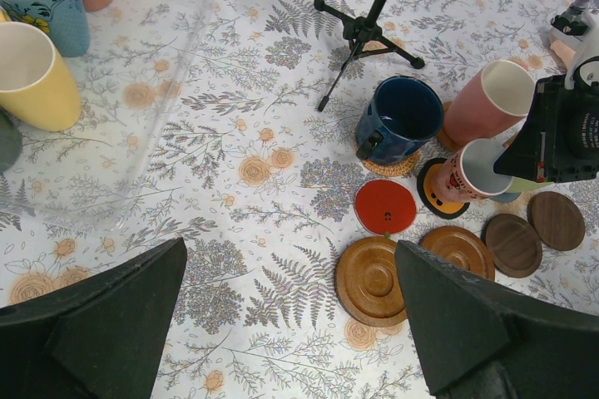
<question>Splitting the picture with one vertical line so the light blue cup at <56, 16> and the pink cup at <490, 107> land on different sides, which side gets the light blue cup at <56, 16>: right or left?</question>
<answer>left</answer>
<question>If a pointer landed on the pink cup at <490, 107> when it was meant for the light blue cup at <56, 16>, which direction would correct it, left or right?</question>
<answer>left</answer>
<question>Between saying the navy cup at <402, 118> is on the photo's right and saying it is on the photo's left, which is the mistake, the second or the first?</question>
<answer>the second</answer>
